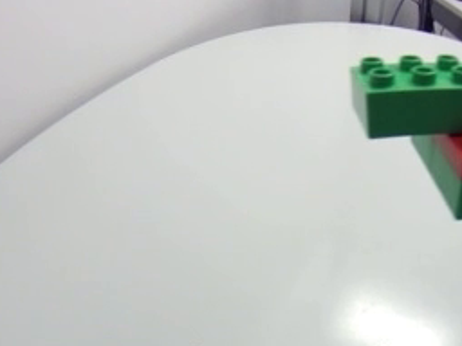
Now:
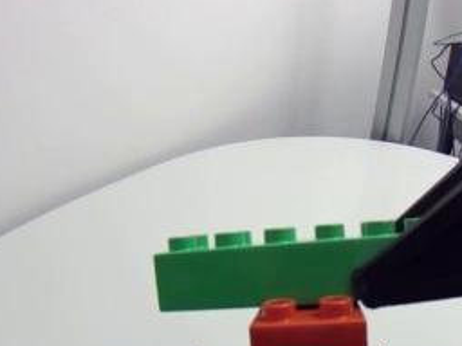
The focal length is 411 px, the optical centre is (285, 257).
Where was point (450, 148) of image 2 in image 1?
[431, 28]
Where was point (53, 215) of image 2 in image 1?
[56, 124]
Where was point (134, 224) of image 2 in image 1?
[136, 116]
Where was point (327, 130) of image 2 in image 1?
[308, 17]
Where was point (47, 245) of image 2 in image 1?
[57, 150]
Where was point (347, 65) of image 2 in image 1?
out of view
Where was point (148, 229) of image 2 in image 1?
[151, 119]
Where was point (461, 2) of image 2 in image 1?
out of view
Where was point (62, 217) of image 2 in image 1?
[65, 124]
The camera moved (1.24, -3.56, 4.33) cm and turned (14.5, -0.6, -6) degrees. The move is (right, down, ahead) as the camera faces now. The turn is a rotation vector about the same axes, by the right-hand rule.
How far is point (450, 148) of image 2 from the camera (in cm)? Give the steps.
Same point in image 1: (431, 28)
Lens distortion: too large to triangulate
Depth: about 130.4 cm
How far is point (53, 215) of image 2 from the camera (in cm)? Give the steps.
Same point in image 1: (56, 124)
Lens distortion: too large to triangulate
Depth: about 52.6 cm
